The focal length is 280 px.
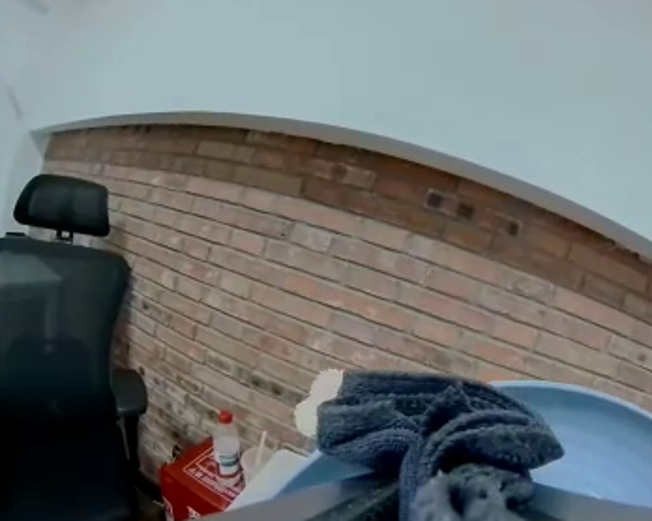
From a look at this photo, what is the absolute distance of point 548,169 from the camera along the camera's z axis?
0.43 metres

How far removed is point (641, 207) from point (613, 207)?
0.07m

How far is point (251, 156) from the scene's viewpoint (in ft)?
2.88

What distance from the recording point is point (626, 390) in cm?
39.5

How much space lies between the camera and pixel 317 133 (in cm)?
69.8

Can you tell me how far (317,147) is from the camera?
0.79 meters

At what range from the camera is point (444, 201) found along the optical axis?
25.48 inches

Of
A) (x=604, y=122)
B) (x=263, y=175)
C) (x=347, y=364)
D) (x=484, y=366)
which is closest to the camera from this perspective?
(x=604, y=122)

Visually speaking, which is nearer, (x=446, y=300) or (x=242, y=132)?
(x=446, y=300)

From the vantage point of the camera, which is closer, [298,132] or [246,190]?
[298,132]

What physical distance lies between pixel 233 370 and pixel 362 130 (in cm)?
71.8

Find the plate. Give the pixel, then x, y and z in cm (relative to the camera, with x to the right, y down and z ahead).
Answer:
(628, 450), at (13.5, 8.4, 6.0)

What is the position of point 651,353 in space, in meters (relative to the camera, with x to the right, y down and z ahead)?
(0.812, 0.192, 0.381)

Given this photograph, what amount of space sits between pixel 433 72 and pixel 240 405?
0.99 m

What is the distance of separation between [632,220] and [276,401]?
3.226 feet

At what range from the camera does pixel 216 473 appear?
67.3 centimetres

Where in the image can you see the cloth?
(459, 484)

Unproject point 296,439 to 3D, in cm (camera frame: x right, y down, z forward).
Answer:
(-11.4, 50.1, 74.0)

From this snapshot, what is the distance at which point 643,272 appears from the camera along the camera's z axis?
425 mm
